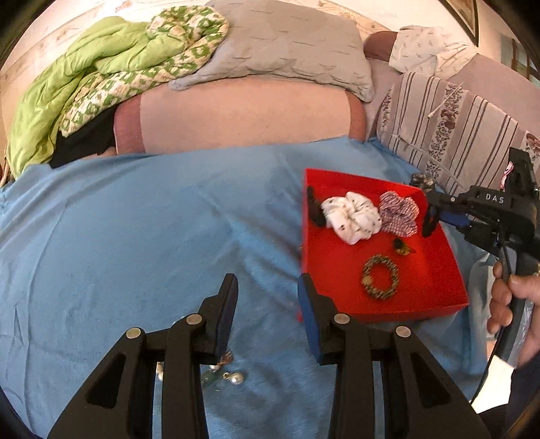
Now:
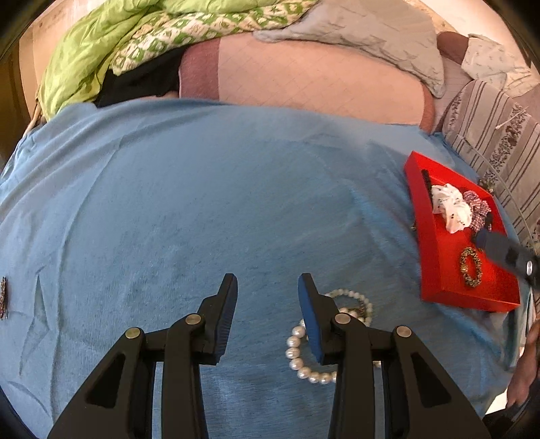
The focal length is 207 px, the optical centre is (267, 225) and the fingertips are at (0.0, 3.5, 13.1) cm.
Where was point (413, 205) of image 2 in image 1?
[303, 224]
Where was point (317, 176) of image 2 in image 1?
[202, 216]
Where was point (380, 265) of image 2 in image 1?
[250, 290]
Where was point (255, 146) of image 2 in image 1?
[158, 197]
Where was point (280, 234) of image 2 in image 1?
[160, 271]
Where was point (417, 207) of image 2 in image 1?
[303, 225]
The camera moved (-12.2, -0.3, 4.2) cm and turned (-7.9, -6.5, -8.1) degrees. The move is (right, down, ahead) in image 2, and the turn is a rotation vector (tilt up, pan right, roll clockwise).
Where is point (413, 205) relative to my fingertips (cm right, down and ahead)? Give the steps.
Same point in image 1: (303, 224)
Lens distortion: too large to triangulate
Depth ≈ 24.2 cm
Right of the camera ≈ 20.8 cm
Down from the camera ≈ -2.8 cm
From the fingertips = (right, down, depth) - fingertips = (20.8, -2.8, 24.2) - (0.0, 3.5, 13.1) = (20.8, -6.3, 11.1) cm
Would closing now pinch that exact spot? no
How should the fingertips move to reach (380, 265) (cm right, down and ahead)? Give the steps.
Same point in image 1: (250, 290)
Lens distortion: too large to triangulate
Depth ≈ 19.1 cm
Right of the camera ≈ 11.8 cm
Down from the camera ≈ 4.2 cm
From the fingertips = (right, down, depth) - fingertips = (11.8, 4.2, 19.1) - (0.0, 3.5, 13.1) = (11.8, 0.7, 6.0) cm
Would closing now pinch that exact spot? no
